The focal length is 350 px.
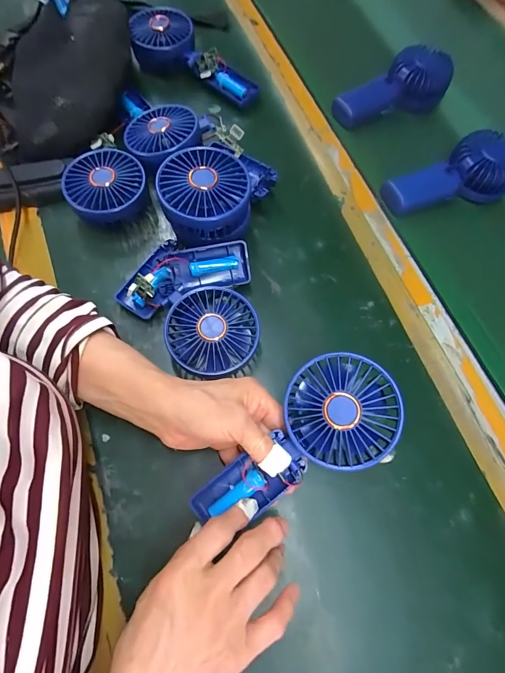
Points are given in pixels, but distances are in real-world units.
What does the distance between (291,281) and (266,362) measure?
0.320 ft

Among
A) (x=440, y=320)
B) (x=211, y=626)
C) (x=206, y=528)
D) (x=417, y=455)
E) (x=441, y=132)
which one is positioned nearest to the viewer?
(x=211, y=626)

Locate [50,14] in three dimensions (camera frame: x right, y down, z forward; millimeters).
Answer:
(-258, -411, 442)

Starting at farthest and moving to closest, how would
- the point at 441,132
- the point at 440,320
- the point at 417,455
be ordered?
1. the point at 441,132
2. the point at 440,320
3. the point at 417,455

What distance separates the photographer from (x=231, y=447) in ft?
0.973

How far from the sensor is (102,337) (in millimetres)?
282

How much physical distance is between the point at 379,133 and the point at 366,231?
0.800 feet

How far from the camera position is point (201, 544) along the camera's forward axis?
23.4 centimetres

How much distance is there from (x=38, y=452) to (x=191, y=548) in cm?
11.7

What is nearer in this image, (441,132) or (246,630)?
(246,630)

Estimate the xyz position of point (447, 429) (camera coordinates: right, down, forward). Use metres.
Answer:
(0.191, 0.091, 0.339)

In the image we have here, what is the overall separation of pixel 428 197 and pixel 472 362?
0.218 m

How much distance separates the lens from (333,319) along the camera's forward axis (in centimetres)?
37.7

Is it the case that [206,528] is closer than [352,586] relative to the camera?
Yes

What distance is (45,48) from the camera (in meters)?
0.429

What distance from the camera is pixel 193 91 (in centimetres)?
49.2

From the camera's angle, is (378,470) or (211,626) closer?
(211,626)

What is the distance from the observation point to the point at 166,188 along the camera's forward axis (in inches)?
12.47

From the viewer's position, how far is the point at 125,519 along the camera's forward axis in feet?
0.994

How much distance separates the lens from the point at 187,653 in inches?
8.16

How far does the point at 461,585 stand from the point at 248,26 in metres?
0.762

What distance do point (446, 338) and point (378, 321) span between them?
7.3 cm

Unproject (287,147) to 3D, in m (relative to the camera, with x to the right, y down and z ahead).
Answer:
(0.046, -0.253, 0.463)
